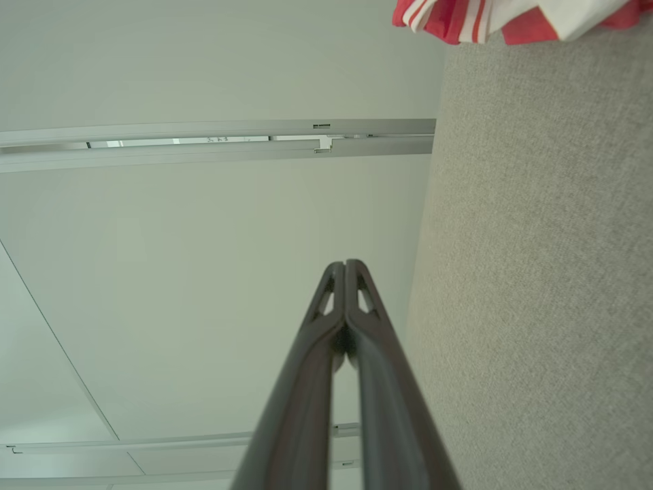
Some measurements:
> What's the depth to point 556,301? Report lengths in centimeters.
17.2 cm
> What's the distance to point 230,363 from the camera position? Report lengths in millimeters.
946 mm
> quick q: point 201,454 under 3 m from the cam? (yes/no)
yes
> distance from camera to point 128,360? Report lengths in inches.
36.5 in
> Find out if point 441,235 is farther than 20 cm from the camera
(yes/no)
yes
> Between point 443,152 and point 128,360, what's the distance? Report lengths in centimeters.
98.8 cm
